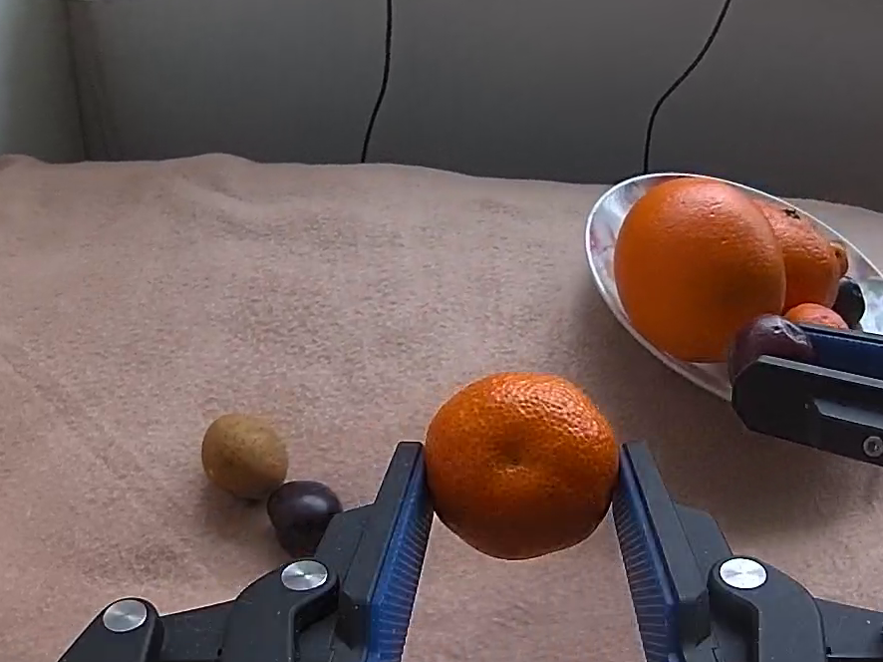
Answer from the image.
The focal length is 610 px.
Operator: After the mandarin seen at (523, 477) and the dark cherry seen at (301, 512) trade places, the dark cherry seen at (301, 512) ends up on which side of where it started in the image, right or left?
Robot: right
Operator: If you number the objects in this photo along a horizontal line so that the brown fruit seen at (245, 457) gets a larger number than the mandarin seen at (523, 477), do you start counting from the right or left?
Robot: right
Operator: A person stands in front of the camera, facing it. Which of their hands, left or right, is farther from the dark cherry seen at (301, 512)?
Robot: left
Operator: Subtracting the camera distance of the brown fruit seen at (245, 457) from that of the mandarin seen at (523, 477), is the result positive or negative?
Robot: negative
